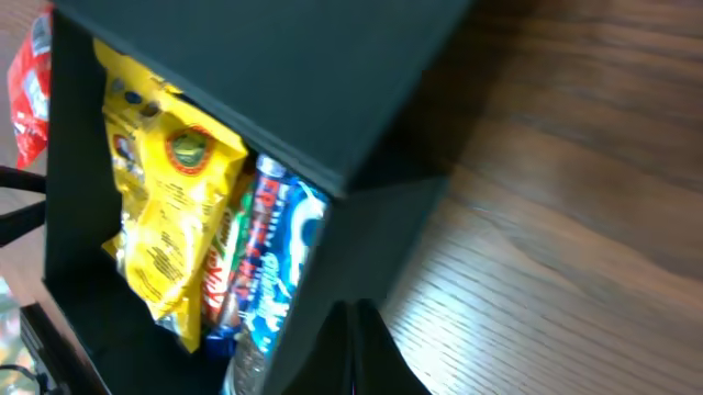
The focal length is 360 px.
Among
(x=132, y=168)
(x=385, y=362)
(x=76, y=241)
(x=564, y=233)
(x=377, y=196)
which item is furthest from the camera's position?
(x=76, y=241)

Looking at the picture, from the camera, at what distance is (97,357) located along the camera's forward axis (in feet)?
0.681

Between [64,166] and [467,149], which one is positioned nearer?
[467,149]

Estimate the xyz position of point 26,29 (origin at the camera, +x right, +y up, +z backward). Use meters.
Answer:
(-0.376, 0.196, -0.415)

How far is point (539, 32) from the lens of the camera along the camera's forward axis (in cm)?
12.7

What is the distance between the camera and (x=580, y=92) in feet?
0.402

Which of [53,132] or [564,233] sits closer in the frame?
[564,233]

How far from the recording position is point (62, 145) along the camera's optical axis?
19.8 centimetres

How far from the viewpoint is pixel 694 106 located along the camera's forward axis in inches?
4.21

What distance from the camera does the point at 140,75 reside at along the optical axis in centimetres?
18.0

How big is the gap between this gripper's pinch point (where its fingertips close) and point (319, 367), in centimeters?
3.5

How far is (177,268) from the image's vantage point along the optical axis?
198 millimetres

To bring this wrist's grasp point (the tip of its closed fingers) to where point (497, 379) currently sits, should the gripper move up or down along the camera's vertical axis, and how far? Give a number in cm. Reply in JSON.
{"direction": "down", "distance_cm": 4.4}

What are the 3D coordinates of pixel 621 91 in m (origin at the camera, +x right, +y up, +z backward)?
(0.090, 0.034, -0.116)

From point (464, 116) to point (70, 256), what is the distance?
0.263m

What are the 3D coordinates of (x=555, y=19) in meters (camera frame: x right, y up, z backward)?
(0.073, 0.062, -0.124)

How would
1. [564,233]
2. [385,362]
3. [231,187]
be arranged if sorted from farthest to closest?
[231,187] > [564,233] > [385,362]

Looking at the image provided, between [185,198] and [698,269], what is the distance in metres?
0.207

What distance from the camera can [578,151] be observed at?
12.5 centimetres

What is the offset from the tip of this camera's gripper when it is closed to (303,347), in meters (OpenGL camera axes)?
(-0.015, -0.016, -0.025)

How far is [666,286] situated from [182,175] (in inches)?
7.96

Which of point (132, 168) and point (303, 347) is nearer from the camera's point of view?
point (303, 347)

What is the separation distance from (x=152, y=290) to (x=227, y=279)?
5.2 centimetres

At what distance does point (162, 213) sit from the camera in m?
0.194

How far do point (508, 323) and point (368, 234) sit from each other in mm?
79

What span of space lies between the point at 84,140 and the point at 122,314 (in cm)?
11.5

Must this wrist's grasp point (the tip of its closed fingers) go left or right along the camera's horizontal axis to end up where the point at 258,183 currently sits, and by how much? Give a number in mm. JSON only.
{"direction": "left", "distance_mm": 40}
